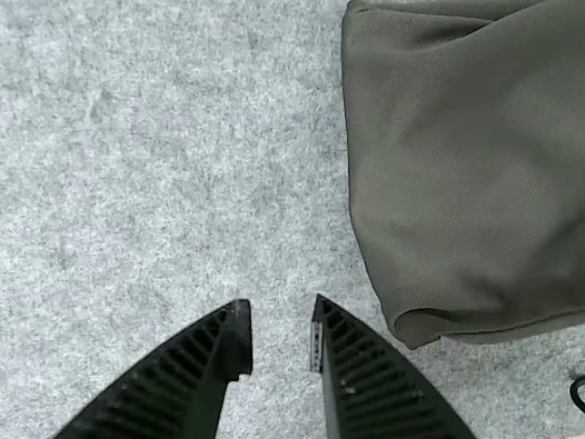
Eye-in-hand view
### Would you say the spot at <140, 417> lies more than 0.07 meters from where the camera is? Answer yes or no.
Yes.

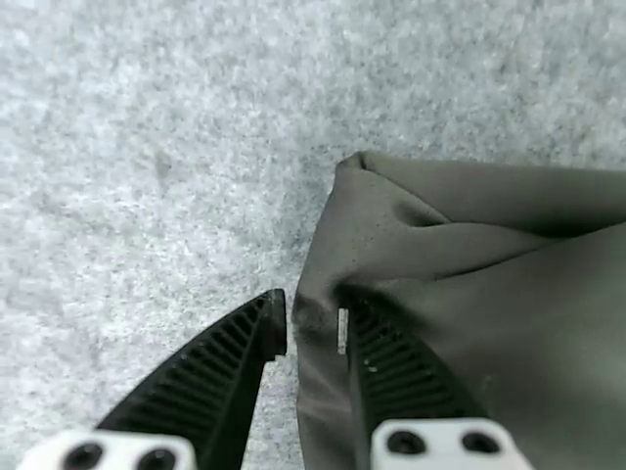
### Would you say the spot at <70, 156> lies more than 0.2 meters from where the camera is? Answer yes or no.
No.

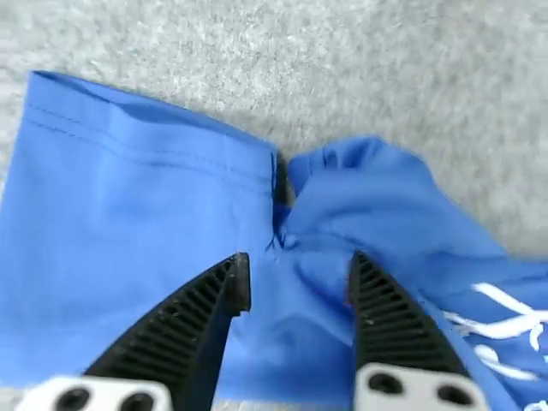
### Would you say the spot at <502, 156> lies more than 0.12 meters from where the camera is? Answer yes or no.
Yes.

